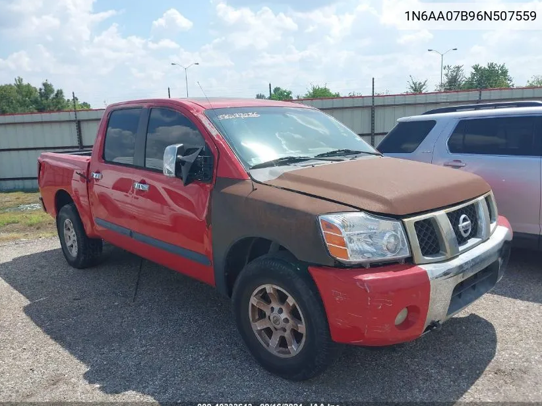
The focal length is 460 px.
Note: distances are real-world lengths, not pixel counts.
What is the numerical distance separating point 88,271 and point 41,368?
2.31m

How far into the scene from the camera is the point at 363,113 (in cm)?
1499

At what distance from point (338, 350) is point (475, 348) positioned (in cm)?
123

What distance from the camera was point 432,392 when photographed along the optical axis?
9.37 ft

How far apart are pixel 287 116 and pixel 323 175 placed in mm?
1155

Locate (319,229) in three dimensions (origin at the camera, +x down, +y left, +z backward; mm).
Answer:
(156, -283, -2686)

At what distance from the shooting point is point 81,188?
201 inches

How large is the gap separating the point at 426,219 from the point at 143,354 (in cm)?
228

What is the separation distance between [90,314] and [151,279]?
964 mm

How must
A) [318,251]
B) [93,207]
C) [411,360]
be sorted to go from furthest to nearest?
[93,207]
[411,360]
[318,251]

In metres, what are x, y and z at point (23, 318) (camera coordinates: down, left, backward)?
(1.08, 2.30, -4.28)

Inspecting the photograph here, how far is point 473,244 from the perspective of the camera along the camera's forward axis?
3.12 m

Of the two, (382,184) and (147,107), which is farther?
(147,107)

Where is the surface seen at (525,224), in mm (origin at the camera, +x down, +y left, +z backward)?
(224, -2663, -4794)

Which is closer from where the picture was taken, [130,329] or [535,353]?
[535,353]

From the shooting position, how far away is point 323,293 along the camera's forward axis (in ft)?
8.79

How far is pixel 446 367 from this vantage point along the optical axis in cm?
313

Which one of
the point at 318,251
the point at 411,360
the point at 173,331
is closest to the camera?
the point at 318,251

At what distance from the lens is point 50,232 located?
27.7ft

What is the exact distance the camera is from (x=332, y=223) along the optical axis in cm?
267

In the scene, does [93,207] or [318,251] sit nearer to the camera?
[318,251]

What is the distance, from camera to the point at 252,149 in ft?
11.5

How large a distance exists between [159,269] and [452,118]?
156 inches
